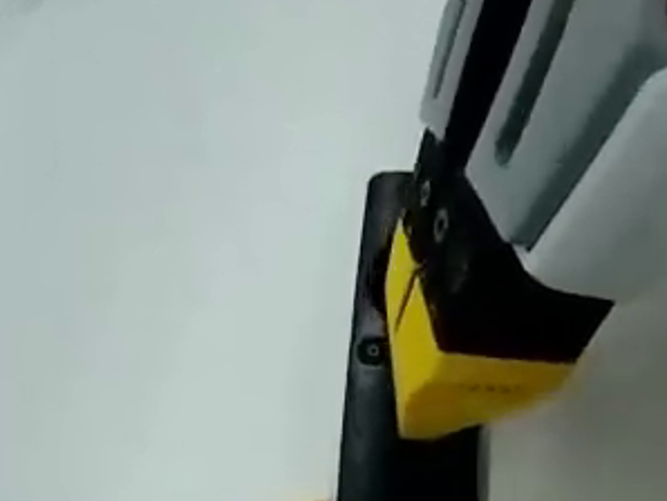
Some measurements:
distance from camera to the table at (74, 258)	7.3 in.
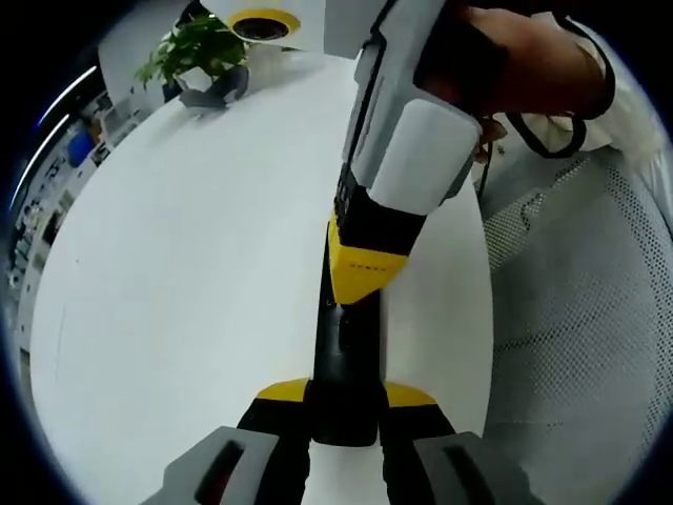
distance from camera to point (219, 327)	5.4 in.
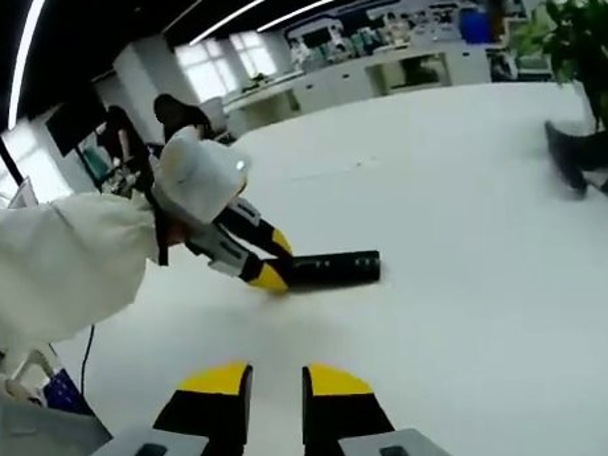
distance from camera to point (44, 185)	89.9 in.
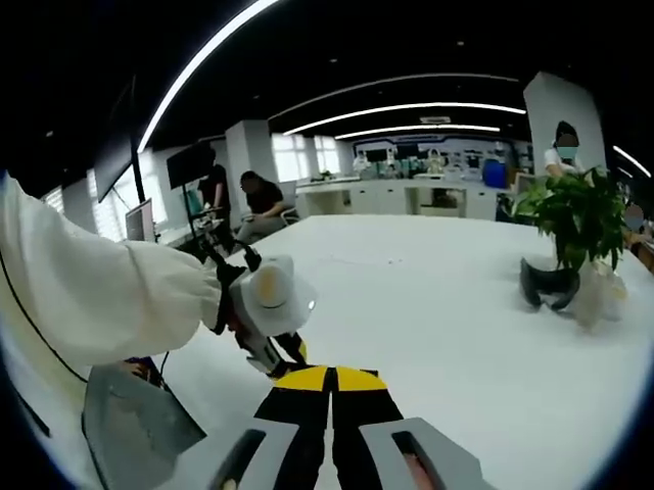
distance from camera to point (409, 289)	18.7 in.
